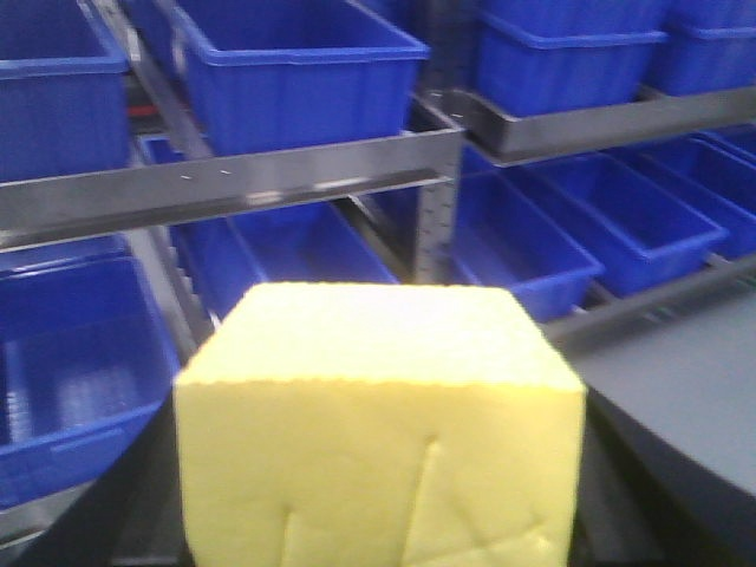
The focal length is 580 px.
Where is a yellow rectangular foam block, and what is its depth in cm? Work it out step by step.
Pixel: (378, 414)
Edge pixels: (176, 424), (584, 424)
Size in the image = 584 − 176 = 408 px
Actual size ≈ 5.6 cm
Depth = focal length × actual size ÷ size in the image = 580 × 5.6 ÷ 408 = 8.0 cm
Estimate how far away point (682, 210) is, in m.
1.846
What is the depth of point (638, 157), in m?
2.058
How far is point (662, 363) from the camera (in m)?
1.723
